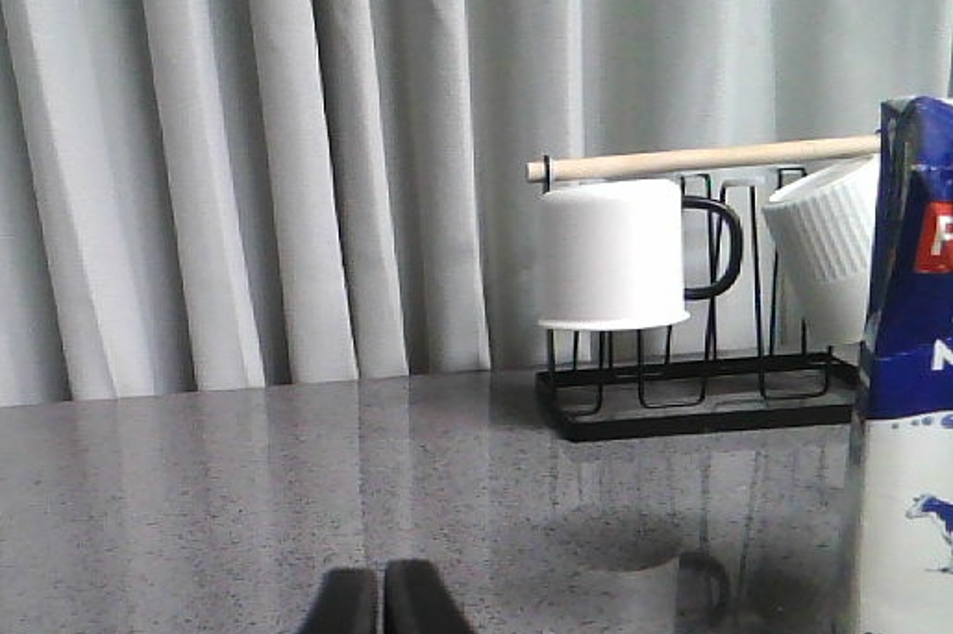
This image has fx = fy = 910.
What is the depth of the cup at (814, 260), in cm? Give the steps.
True size ~ 10.1 cm
Edge pixels: (808, 332), (822, 170)
Size in pixels = sqrt((822 - 808)**2 + (332 - 170)**2) = 163 px
Depth = focal length * true size / size in pixels = 910 * 10.1 / 163 = 56.4 cm
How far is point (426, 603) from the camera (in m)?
0.100
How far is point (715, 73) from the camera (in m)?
0.726
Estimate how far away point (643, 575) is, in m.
0.415
